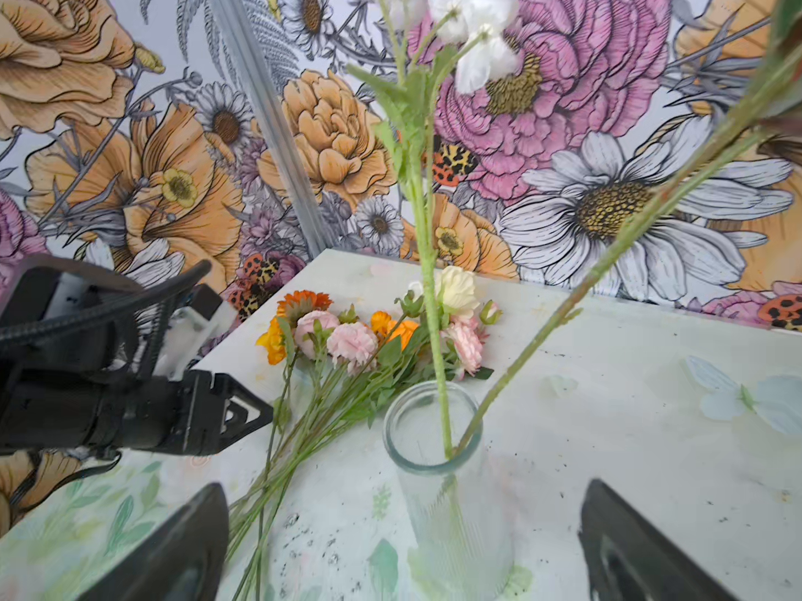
Does the pink flower located at [353, 341] lie closer than 20 centimetres to the tips of the claw? Reply YES or NO. NO
Does the vase located at [460, 522] lie closer than 10 centimetres to the tips of the claw? Reply YES or NO. NO
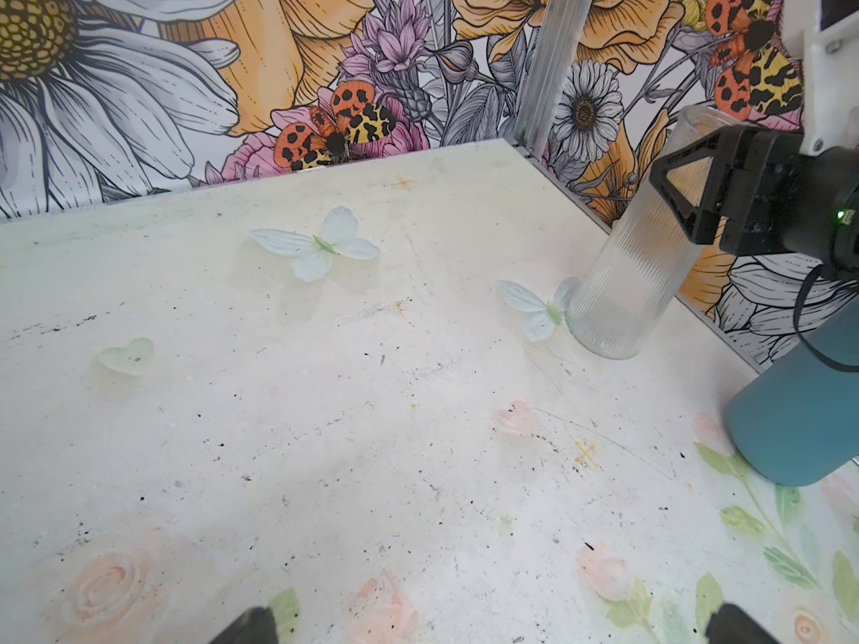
Does the flower located at [384, 617] lie closer than 37 centimetres to the tips of the claw? Reply YES or NO. YES
Does the pink bloom located at [604, 572] lie closer than 18 centimetres to the tips of the claw? Reply YES or NO. NO
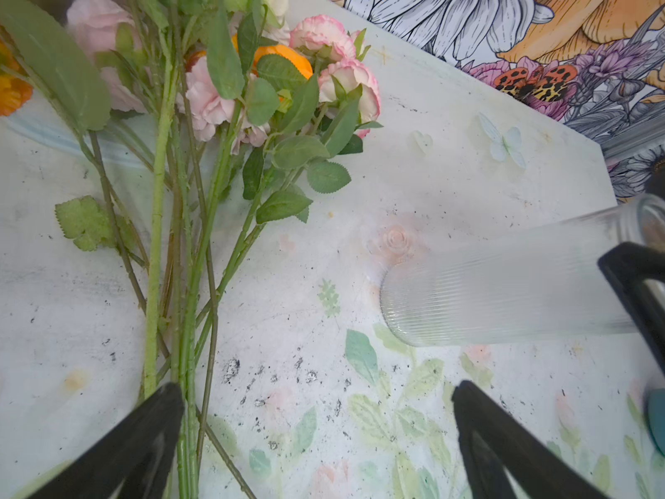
Does the flower located at [3, 94] lie closer than 60 centimetres to the tips of the claw? Reply YES or NO. YES
Does the pink bloom located at [319, 32] lie closer than 20 centimetres to the tips of the claw? Reply YES or NO. NO
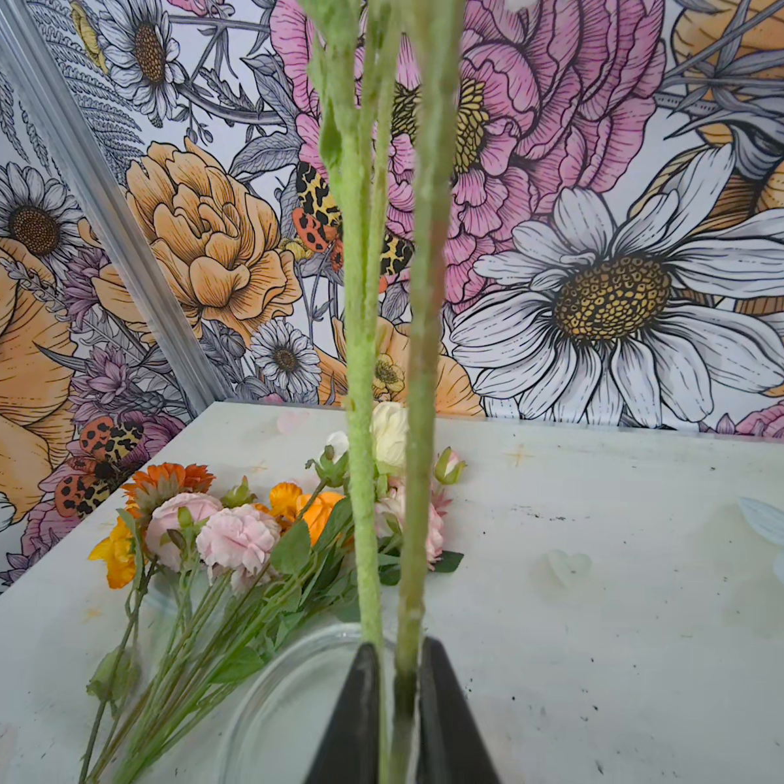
Does the pink flower located at [561, 69] lie closer than 30 centimetres to the tips of the claw? Reply YES or NO. NO
